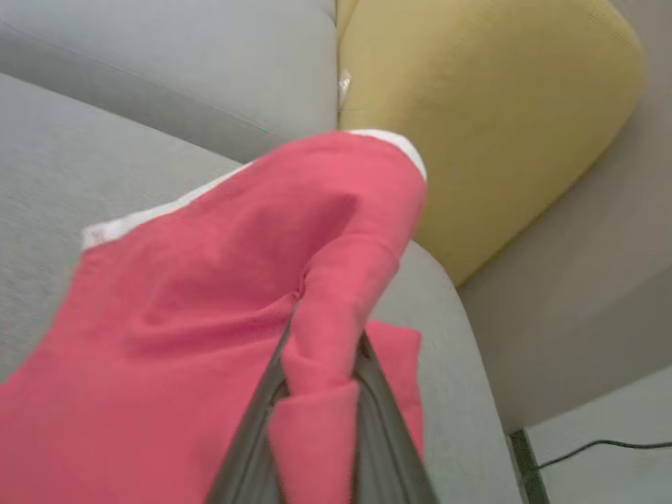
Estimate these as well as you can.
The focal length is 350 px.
how far away is the surface at 3,91 from the camera in this shot
Answer in a sentence.
=> Looking through the camera, the surface at 3,91 is about 31.4 cm away.
Measure the straight-line distance from the surface at 496,47 to the surface at 625,397. Answer in a sentence.
=> As the crow flies, the surface at 496,47 to the surface at 625,397 is 55.9 cm.
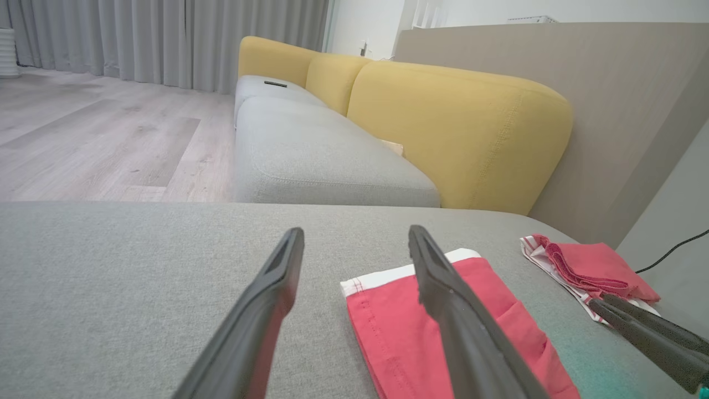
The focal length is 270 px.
how far away is the surface at 206,103 from the camera in this shot
Answer in a sentence.
=> Looking through the camera, the surface at 206,103 is about 260.1 cm away.
Measure the straight-line distance from the surface at 541,106 to the surface at 428,190. Answer in a sentence.
=> As the crow flies, the surface at 541,106 to the surface at 428,190 is 36.6 cm.
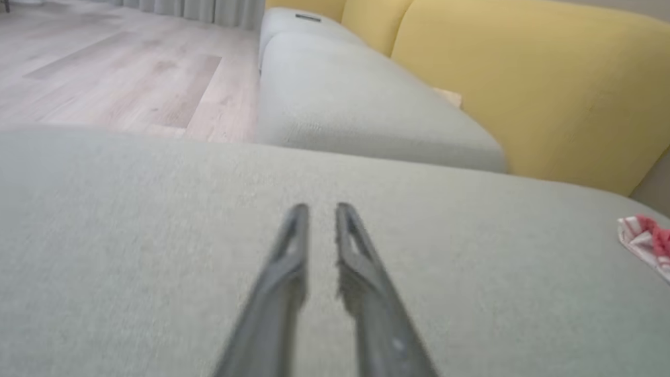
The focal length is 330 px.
how far away is the surface at 324,44 from the camera in this shot
Answer in a sentence.
=> Looking through the camera, the surface at 324,44 is about 124.1 cm away.
Measure the straight-line distance from the surface at 553,212 to the surface at 324,44. Answer in a sentence.
=> As the crow flies, the surface at 553,212 to the surface at 324,44 is 104.3 cm.
